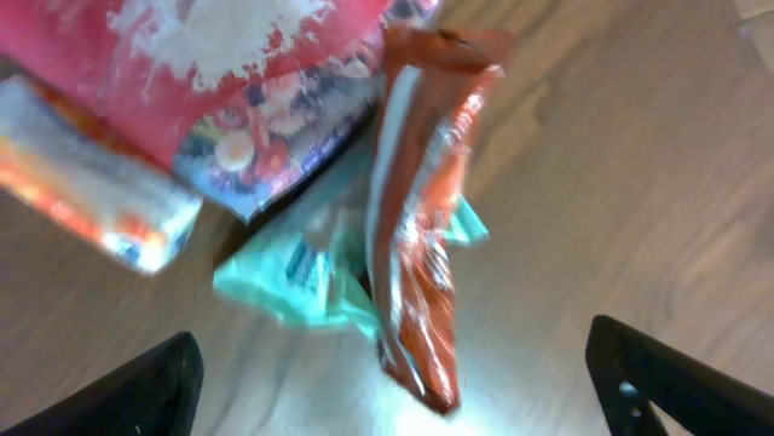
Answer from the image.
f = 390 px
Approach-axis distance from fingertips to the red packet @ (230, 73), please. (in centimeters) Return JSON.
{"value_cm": 7.1}
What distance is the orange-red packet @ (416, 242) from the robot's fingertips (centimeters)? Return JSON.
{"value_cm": 6.4}
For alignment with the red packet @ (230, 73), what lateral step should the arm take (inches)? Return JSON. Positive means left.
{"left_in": 2.1}
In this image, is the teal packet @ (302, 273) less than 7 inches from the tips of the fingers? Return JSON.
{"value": true}
